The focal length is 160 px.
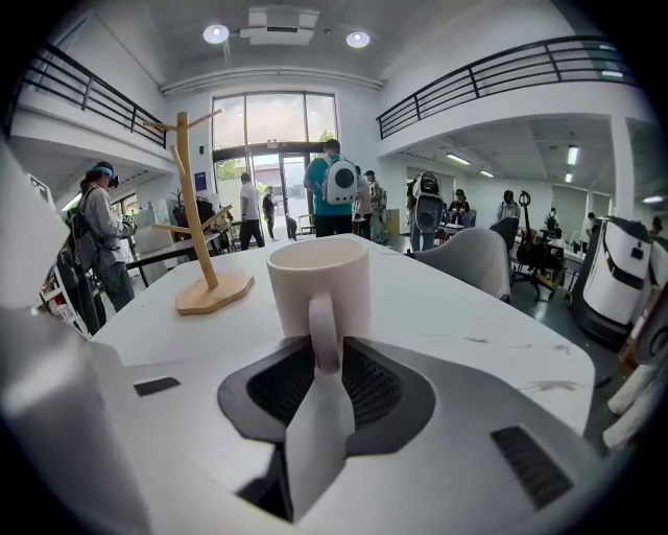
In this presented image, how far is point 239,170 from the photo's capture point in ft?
11.039

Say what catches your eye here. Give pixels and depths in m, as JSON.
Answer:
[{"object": "cup", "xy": [319, 277], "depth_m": 0.102}]

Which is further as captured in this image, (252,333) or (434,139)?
(434,139)

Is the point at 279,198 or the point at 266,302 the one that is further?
the point at 279,198

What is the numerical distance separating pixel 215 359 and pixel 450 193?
632.7cm

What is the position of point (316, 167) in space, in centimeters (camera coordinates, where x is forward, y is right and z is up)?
(152.2, -15.0, 100.4)

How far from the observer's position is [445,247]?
70.3 cm

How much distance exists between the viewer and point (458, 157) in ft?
10.134

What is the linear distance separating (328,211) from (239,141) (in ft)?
11.973

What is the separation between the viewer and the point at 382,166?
4.167 meters

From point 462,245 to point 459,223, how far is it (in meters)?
2.657

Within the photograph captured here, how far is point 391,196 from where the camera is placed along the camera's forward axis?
4.551 metres

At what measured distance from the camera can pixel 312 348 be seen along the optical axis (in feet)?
0.306

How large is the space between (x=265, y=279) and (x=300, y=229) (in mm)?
4103

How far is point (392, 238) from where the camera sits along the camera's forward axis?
3.786 m

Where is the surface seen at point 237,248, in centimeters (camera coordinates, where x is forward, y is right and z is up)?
(354.8, -230.1, 35.3)

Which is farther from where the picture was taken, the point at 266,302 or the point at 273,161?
the point at 273,161

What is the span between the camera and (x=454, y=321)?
152 millimetres
